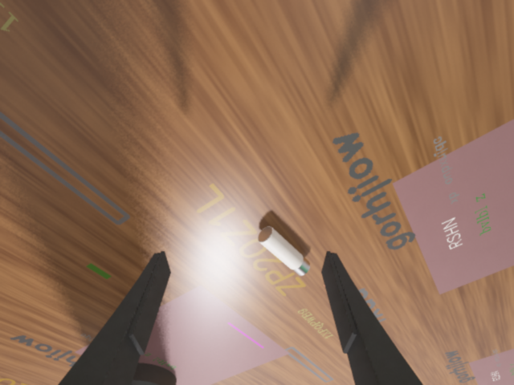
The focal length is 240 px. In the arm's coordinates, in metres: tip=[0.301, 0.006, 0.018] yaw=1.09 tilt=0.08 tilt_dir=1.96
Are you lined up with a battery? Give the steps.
Battery: at (283, 250)
Spot straight below the gripper: (244, 195)
Error right in the image ≈ 0.029 m
Error up in the image ≈ -0.040 m
Image right, in the arm's axes = (cos(yaw), sin(yaw)) = (cos(1.09), sin(1.09)) = (0.462, 0.887)
Image up, in the arm's axes = (-sin(yaw), cos(yaw)) = (-0.887, 0.462)
Move = error right × image right + error up × image up = 0.029 × (0.462, 0.887) + (-0.040) × (-0.887, 0.462) = (0.049, 0.007) m
Target = tip + move = (0.301, 0.006) + (0.049, 0.007) = (0.350, 0.013) m
Length of the move = √(0.049² + 0.007²) = 0.049 m
Lined up (within 0.02 m)? 0.049 ≥ 0.02, so no
